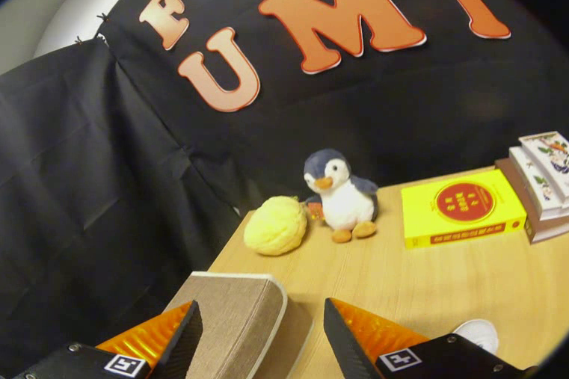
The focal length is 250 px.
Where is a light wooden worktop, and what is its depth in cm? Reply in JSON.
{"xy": [431, 285], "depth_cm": 32.8}
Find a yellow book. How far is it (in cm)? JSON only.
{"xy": [462, 207], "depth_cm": 37.1}
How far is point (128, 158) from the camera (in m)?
0.94
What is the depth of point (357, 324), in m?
0.10
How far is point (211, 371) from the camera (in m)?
0.22
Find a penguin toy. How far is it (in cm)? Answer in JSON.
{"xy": [340, 196], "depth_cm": 51.9}
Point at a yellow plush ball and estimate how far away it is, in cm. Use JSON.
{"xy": [275, 225], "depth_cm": 57.9}
